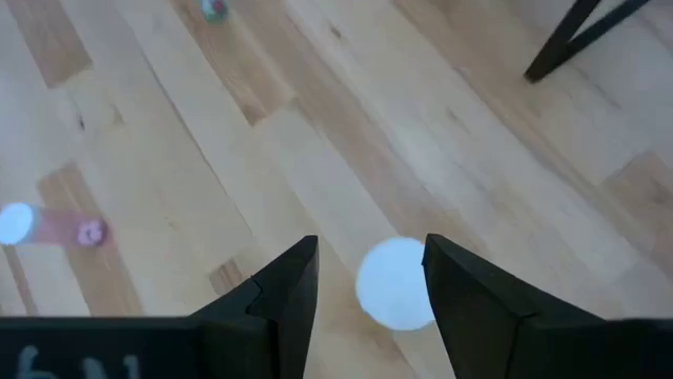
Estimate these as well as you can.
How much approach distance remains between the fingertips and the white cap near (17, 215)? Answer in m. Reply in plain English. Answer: 0.097 m forward.
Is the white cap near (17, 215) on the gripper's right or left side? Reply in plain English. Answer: The white cap near (17, 215)? left.
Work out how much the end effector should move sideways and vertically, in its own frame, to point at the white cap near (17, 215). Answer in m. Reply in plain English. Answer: Shift 0.215 m left and 0.033 m down.
